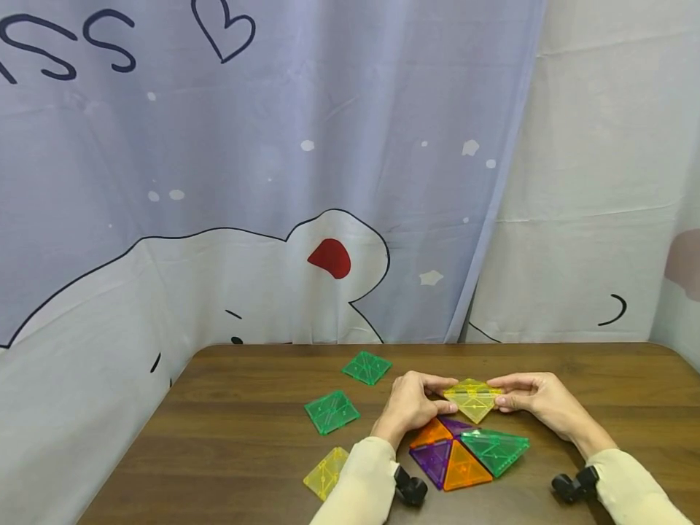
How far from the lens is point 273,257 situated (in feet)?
2.332

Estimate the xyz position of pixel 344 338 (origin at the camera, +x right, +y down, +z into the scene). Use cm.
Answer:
(-1.2, 18.5, 79.1)

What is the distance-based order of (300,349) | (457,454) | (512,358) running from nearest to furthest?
1. (457,454)
2. (512,358)
3. (300,349)

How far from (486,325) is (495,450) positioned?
0.282 meters

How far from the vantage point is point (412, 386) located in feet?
1.903

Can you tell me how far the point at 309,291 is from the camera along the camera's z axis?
2.442 ft

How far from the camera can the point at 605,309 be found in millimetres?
693

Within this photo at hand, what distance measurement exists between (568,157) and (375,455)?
56.9 cm

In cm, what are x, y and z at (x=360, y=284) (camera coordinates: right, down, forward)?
(2.1, 4.7, 70.6)

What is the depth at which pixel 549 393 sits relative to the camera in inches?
21.72

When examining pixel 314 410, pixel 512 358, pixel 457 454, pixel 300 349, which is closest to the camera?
pixel 457 454

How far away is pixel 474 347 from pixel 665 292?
0.397 meters

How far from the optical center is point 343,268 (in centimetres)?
69.4

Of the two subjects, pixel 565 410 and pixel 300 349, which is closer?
pixel 565 410

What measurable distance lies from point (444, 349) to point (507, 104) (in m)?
0.538

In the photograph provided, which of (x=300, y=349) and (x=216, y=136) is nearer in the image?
(x=216, y=136)

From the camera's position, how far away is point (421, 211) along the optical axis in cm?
62.7

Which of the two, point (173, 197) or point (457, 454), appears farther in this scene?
point (173, 197)

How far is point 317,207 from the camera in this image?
64.1 cm

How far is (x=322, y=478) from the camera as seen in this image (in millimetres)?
523

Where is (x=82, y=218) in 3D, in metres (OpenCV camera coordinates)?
(-0.408, -0.074, 0.558)

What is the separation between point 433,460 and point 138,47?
796 millimetres

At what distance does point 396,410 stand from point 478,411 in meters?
0.161
